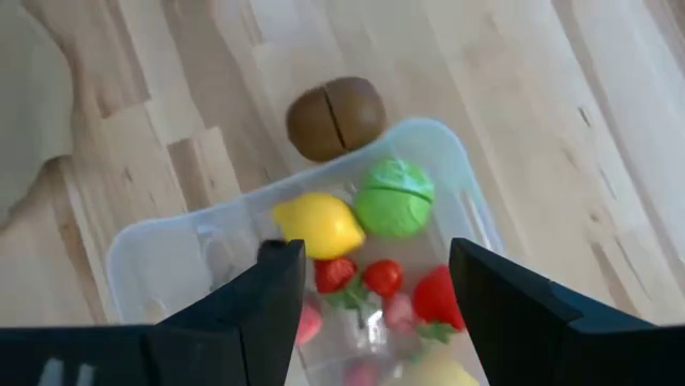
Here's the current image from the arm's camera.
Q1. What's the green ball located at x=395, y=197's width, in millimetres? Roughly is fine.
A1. It measures about 48 mm.

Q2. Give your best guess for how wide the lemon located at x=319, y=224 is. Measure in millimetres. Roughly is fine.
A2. Just about 44 mm.

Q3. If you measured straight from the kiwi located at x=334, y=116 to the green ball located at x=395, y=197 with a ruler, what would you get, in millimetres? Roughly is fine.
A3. That's roughly 63 mm.

